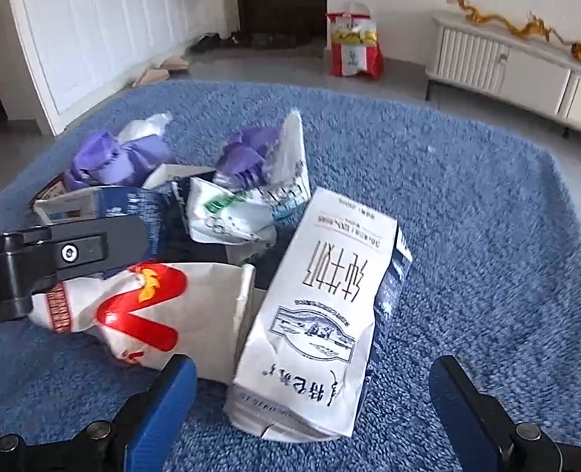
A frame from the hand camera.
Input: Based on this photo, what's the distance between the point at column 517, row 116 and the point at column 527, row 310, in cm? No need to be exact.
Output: 160 centimeters
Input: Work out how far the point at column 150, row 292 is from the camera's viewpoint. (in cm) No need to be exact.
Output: 16 centimeters
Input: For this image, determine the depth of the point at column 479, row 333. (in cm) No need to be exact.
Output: 16 centimeters
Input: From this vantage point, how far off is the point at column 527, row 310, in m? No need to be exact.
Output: 0.17 meters
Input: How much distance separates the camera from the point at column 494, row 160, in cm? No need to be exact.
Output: 27 centimeters
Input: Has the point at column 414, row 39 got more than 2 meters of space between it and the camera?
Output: no
